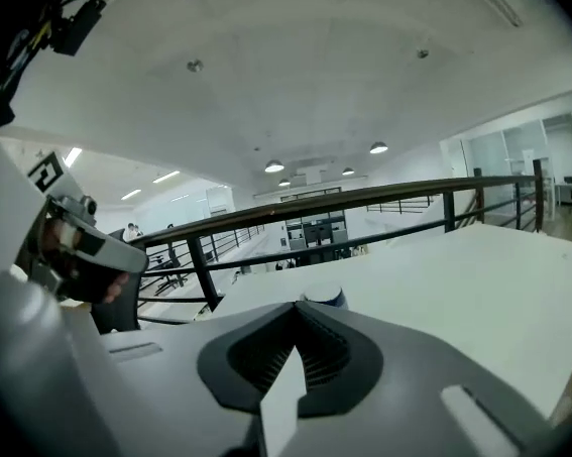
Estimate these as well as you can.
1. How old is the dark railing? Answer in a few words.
Can't tell from the photo.
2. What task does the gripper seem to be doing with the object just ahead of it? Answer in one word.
Grasping
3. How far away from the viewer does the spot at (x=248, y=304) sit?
Approximately 375mm
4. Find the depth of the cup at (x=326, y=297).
Approximately 190mm
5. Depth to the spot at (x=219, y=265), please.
Approximately 738mm
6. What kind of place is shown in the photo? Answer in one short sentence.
It is a bright, white indoor office space with a dark railing.
